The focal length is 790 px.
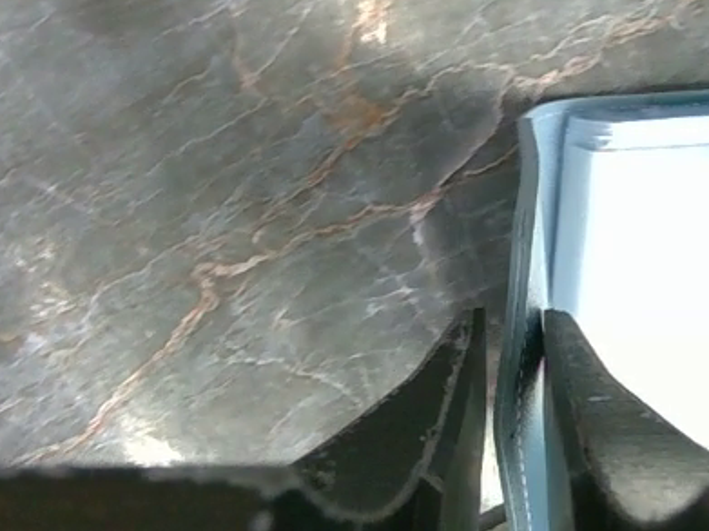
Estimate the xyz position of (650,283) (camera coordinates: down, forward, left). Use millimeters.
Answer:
(5, 189, -74)

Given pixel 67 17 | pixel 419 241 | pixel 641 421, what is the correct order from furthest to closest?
pixel 419 241
pixel 67 17
pixel 641 421

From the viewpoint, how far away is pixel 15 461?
0.605 ft

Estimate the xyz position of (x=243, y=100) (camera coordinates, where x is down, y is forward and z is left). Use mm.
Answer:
(-32, 160, 21)

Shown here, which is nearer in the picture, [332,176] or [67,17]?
[67,17]

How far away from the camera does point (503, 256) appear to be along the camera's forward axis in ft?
0.642

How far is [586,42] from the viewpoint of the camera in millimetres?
173

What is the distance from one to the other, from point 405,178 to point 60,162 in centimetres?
6.7

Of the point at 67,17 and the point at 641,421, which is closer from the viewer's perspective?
the point at 641,421

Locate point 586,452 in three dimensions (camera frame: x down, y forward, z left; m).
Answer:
(0.020, 0.080, -0.024)

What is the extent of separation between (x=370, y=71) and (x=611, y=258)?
0.241 ft

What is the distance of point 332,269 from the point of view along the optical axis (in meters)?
0.183

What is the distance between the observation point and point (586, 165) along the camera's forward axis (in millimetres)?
176

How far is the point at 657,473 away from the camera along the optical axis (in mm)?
72

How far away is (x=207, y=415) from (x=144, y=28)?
89 mm

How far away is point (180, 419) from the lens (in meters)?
0.192

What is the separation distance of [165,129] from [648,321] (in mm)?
123

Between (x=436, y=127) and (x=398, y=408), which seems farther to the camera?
(x=436, y=127)

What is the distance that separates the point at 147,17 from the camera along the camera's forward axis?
148 mm

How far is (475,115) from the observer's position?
17.5 cm

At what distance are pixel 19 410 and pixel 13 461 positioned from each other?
0.013 metres

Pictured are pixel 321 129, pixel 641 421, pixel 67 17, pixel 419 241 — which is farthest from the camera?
pixel 419 241

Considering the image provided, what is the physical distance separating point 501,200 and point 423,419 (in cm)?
10.3
